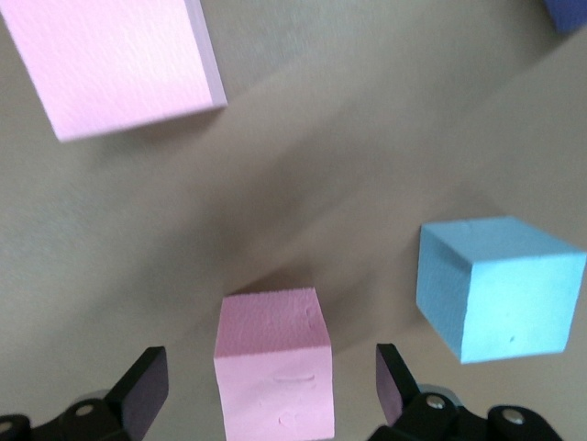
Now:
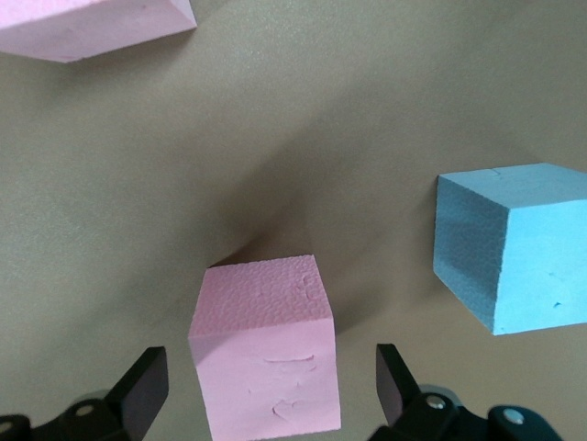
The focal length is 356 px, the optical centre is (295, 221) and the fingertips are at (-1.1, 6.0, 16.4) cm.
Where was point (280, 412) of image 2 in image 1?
[284, 422]
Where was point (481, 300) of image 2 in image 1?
[452, 334]
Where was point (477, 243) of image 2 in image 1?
[449, 287]
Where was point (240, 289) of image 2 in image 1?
[254, 318]
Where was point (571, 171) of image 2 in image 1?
[530, 226]
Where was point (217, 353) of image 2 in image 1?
[237, 372]
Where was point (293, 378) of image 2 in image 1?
[296, 394]
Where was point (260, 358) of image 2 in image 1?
[270, 377]
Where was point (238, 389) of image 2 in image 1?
[252, 402]
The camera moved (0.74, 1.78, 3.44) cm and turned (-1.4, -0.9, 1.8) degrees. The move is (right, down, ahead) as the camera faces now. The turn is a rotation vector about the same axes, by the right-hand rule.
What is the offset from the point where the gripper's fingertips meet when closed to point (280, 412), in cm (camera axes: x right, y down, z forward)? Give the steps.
Match in image 1: (284, 422)
Lens distortion: small
With the camera's turn undone = (284, 422) rotated by (1.4, 0.9, -1.8) degrees = (296, 411)
Disparity in x = 296 - 280 = 16 px
Pixels from centre = 296 - 295 = 1 px
Depth = (focal length * move right - pixels from centre * move ahead) / disparity = (356 * 0.74 - 1 * 3.44) / 16 = (263.44 - 3.44) / 16 = 260 / 16 = 16.2 cm
Right of the camera = (x - centre x) * depth / focal length = (280 - 295) * 16.2 / 356 = -0.7 cm
Down from the camera = (y - centre y) * depth / focal length = (412 - 221) * 16.2 / 356 = 8.7 cm
Offset = (right, down, depth) - fingertips = (-0.7, 8.7, 16.2) - (-1.1, 6.0, 16.4) = (0.4, 2.7, -0.2) cm
Between the fingers? no
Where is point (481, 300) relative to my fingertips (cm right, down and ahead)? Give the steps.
Match in image 1: (452, 334)
Lens distortion: small
With the camera's turn undone = (452, 334) rotated by (1.4, 0.9, -1.8) degrees = (461, 320)
Disparity in x = 461 - 481 = -20 px
Pixels from centre = 461 - 295 = 166 px
Depth = (focal length * move right - pixels from centre * move ahead) / disparity = (356 * 0.74 - 166 * 3.44) / (-20) = (263.44 - 571.04) / (-20) = -307.6 / (-20) = 15.4 cm
Right of the camera = (x - centre x) * depth / focal length = (481 - 295) * 15.4 / 356 = 8.0 cm
Down from the camera = (y - centre y) * depth / focal length = (300 - 221) * 15.4 / 356 = 3.4 cm
Offset = (right, down, depth) - fingertips = (8.0, 3.4, 15.4) - (-1.1, 6.0, 16.4) = (9.1, -2.6, -1.0) cm
Between the fingers? no
